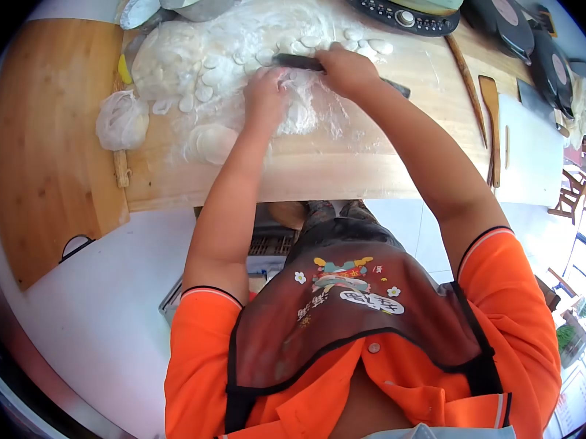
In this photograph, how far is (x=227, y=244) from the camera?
11.22 inches

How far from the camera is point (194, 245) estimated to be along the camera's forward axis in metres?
0.293

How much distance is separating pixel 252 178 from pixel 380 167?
0.264 metres

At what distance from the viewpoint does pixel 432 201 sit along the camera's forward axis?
0.844ft

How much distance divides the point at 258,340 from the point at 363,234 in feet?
1.171

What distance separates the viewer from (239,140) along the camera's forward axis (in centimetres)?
33.2

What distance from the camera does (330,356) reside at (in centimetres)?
15.3

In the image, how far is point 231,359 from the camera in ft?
0.575

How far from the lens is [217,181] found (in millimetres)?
318

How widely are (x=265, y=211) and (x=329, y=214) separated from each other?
323 millimetres

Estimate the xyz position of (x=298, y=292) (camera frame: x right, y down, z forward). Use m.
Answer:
(0.006, 0.089, 0.265)

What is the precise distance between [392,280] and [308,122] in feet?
1.054

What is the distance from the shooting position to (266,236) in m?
1.247

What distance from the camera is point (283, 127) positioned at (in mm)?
416

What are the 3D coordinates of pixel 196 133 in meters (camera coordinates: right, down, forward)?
(-0.208, -0.186, 0.428)

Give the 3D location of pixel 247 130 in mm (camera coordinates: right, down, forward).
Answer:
(-72, -140, 331)
